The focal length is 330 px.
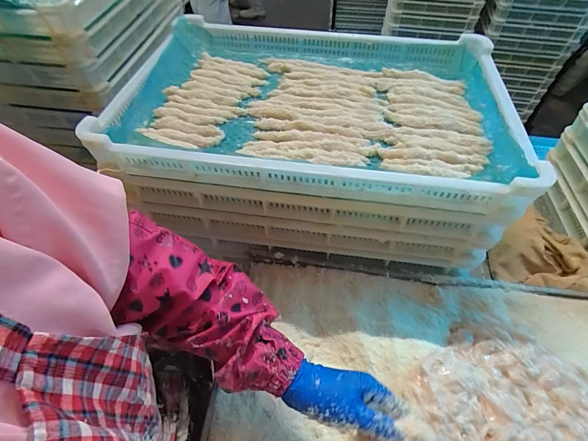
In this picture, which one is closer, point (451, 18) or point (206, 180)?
point (206, 180)

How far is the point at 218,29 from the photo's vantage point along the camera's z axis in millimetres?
677

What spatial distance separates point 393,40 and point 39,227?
0.640 meters

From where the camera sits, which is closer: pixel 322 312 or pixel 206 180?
pixel 206 180

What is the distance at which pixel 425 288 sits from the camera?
550 millimetres

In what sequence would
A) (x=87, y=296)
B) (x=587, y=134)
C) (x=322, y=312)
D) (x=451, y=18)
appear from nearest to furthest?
(x=87, y=296) < (x=322, y=312) < (x=587, y=134) < (x=451, y=18)

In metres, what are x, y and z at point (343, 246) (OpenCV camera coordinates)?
(0.079, 0.041, 0.527)

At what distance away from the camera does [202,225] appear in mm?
546

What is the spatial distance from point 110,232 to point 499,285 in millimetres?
559

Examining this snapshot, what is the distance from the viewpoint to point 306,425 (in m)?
0.436

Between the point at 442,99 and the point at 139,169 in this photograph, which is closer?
the point at 139,169

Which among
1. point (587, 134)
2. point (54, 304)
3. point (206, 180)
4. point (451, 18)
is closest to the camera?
point (54, 304)

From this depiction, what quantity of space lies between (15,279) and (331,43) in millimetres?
631

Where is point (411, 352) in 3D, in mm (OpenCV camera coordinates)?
(168, 189, 473)

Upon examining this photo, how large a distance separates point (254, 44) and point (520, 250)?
25.68 inches

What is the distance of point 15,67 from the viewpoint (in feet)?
2.535

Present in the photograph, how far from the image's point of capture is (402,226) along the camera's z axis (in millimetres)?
468

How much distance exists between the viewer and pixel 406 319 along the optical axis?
514mm

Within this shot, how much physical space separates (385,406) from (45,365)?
0.284 meters

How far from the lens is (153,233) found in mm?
330

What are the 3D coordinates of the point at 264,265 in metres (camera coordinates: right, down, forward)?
(-0.052, 0.080, 0.584)

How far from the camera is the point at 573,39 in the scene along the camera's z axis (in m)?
1.448

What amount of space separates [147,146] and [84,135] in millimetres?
77
